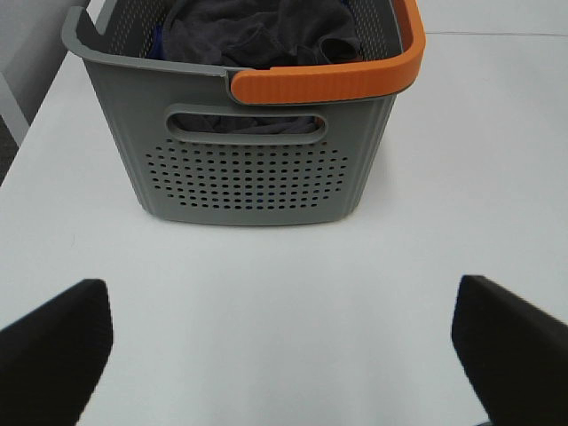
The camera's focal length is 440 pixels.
the grey basket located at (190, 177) lateral side relative to the gripper ... left
end effector to the grey basket axial (inches) ... 10.1
